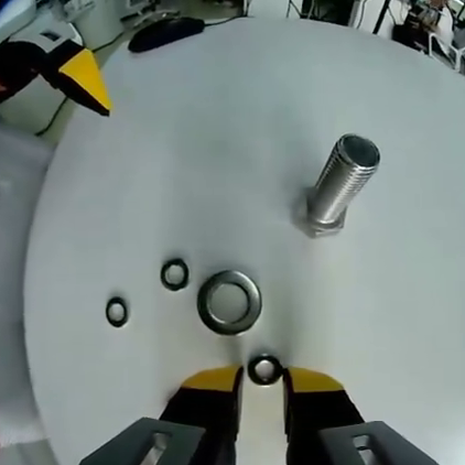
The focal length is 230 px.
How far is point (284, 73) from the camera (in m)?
0.172
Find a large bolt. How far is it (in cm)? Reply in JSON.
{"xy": [355, 158], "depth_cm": 7.5}
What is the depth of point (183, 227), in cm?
13.8
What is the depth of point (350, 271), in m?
0.133
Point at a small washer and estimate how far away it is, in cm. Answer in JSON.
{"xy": [173, 284], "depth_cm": 13.0}
